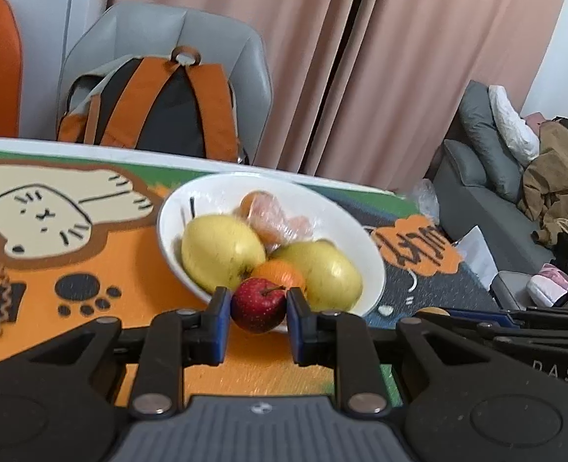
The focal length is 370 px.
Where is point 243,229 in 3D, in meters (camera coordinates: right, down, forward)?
(-0.029, -0.001, 0.264)

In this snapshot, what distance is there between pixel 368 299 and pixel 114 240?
0.225 metres

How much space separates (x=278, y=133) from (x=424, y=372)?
5.311 feet

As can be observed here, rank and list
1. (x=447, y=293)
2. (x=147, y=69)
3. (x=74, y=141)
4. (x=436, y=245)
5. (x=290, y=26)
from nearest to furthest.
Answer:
(x=447, y=293) → (x=436, y=245) → (x=74, y=141) → (x=147, y=69) → (x=290, y=26)

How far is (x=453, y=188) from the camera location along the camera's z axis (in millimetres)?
1861

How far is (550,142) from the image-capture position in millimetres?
1633

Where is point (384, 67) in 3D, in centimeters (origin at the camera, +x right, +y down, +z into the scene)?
(47.4, -74.0, 152.1)

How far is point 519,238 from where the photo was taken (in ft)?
4.813

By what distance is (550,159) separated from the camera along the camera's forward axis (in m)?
1.584

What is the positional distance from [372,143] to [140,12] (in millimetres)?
1359

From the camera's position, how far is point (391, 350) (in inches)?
3.90

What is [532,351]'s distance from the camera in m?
0.117

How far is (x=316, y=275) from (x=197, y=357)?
6.50 inches

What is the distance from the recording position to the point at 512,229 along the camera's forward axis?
1.516 metres

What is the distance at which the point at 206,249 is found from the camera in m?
0.250

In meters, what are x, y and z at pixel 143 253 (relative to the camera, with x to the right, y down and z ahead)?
(-0.122, 0.021, 0.303)

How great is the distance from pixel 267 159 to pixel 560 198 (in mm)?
1590

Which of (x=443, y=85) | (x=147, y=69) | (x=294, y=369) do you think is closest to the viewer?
(x=294, y=369)

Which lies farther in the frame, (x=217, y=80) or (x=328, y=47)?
(x=328, y=47)

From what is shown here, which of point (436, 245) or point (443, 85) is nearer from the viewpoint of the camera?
point (436, 245)

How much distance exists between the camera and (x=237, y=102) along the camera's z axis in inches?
28.66

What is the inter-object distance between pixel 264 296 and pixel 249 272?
0.114 metres

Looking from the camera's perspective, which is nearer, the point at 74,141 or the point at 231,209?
the point at 231,209
